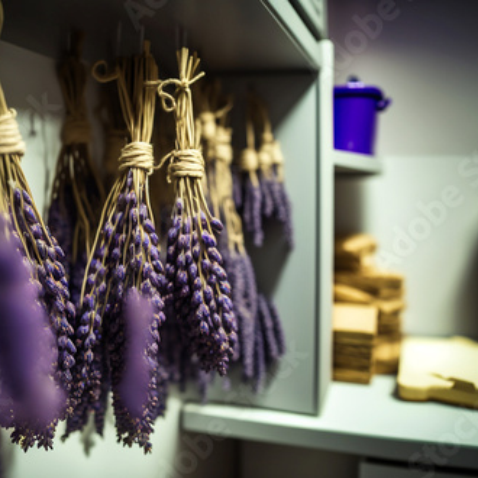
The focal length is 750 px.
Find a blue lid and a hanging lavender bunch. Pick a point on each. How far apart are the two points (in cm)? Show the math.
Blue lid: at (358, 89), depth ≈ 120.8 cm
Hanging lavender bunch: at (125, 278), depth ≈ 76.2 cm
Difference across the image ≈ 44.6 cm
Depth difference = 120.8 - 76.2 = 44.6 cm
Total distance = √(difference across the image² + depth difference²) = √(44.6² + 44.6²) = 63.1 cm
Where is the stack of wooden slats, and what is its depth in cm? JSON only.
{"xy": [371, 294], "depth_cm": 130.2}
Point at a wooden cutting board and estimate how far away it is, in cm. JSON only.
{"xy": [451, 372], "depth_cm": 116.1}
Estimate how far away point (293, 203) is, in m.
1.10
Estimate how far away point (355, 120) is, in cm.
122.3
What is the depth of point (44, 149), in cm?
89.7
